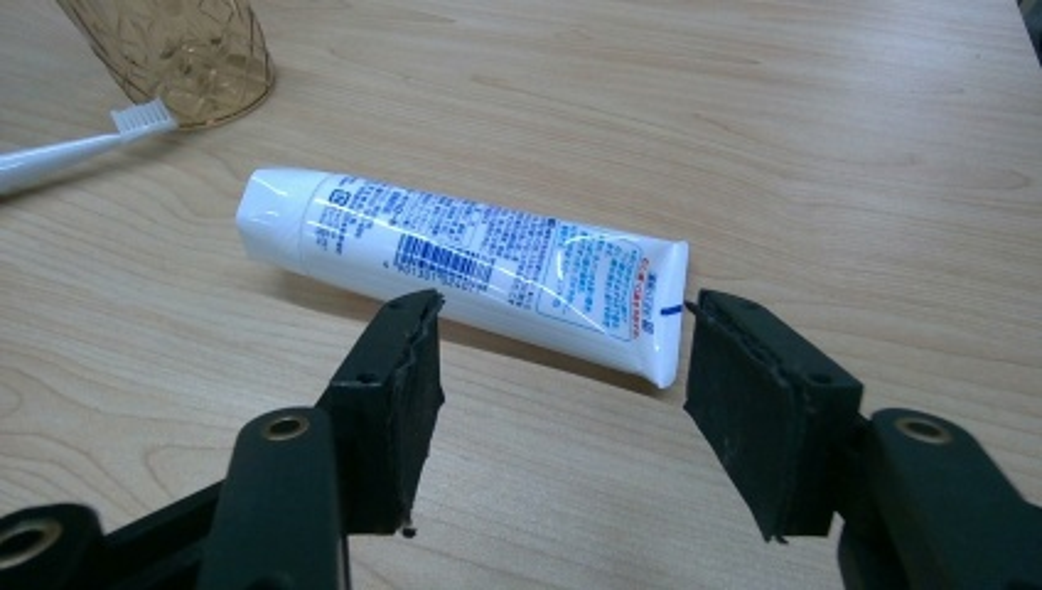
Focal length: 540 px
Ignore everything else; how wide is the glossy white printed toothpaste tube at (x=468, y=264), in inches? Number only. 1.6
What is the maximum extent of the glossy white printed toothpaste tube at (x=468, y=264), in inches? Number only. 6.1
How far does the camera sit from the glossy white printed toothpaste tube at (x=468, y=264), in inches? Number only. 6.8
